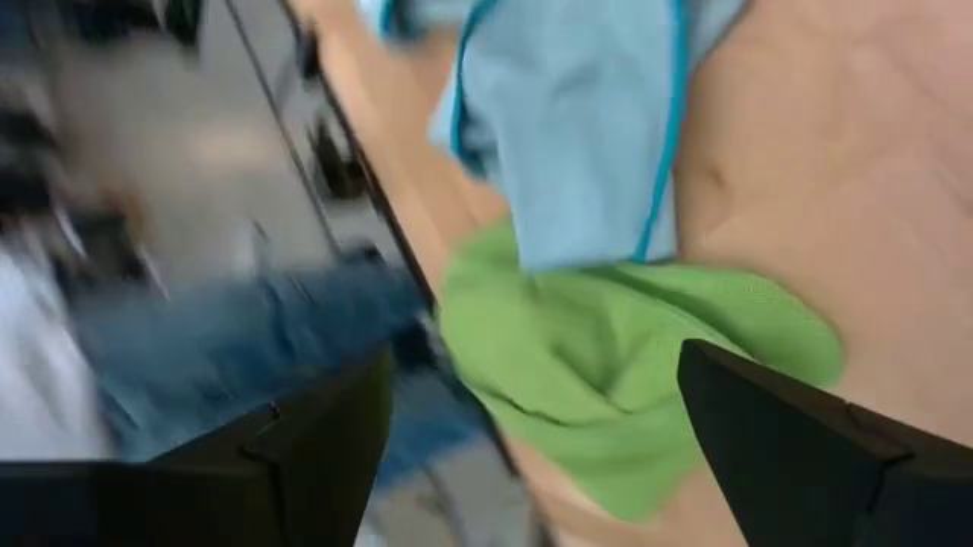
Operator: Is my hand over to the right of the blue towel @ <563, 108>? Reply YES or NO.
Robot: NO.
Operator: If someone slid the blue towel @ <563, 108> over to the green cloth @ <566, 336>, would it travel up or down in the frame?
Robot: down
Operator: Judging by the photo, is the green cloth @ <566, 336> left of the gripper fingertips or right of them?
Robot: right
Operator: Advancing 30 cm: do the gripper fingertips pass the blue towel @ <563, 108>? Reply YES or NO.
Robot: YES.
